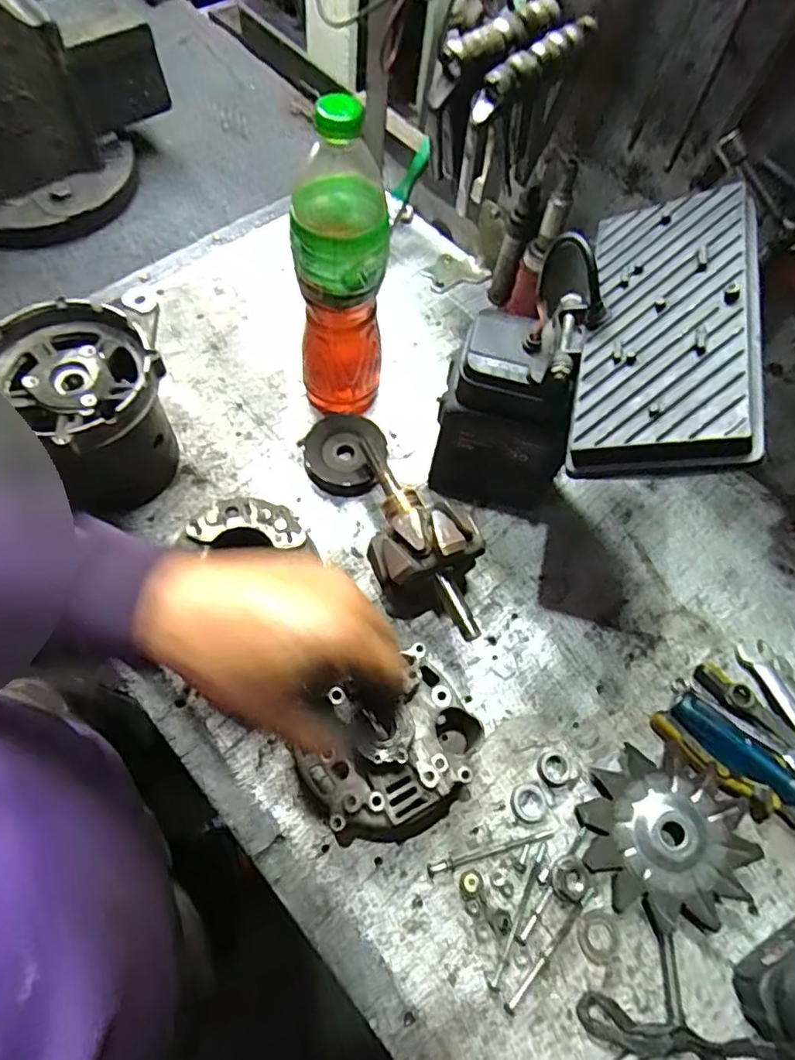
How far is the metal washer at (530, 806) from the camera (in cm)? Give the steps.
Opposite edges: (530, 783), (530, 825)
Actual size ≈ 3.2 cm
Apparent size = 825 − 783 = 42 px
Focal length ≈ 580 px
Depth = focal length × actual size ÷ apparent size = 580 × 3.2 ÷ 42 = 44.2 cm
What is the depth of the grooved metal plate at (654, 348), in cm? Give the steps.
Opposite edges: (671, 199), (671, 474)
Actual size ≈ 17.5 cm
Apparent size = 474 − 199 = 275 px
Depth = focal length × actual size ÷ apparent size = 580 × 17.5 ÷ 275 = 36.9 cm
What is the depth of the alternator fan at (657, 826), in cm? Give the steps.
Opposite edges: (596, 768), (718, 931)
Actual size ≈ 15.1 cm
Apparent size = √((718 − 596)² + (931 − 768)²) = 204 px
Depth = focal length × actual size ÷ apparent size = 580 × 15.1 ÷ 204 = 42.9 cm
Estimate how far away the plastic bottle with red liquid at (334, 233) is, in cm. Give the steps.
Opposite edges: (340, 92), (340, 414)
Actual size ≈ 27.5 cm
Apparent size = 414 − 92 = 322 px
Depth = focal length × actual size ÷ apparent size = 580 × 27.5 ÷ 322 = 49.5 cm
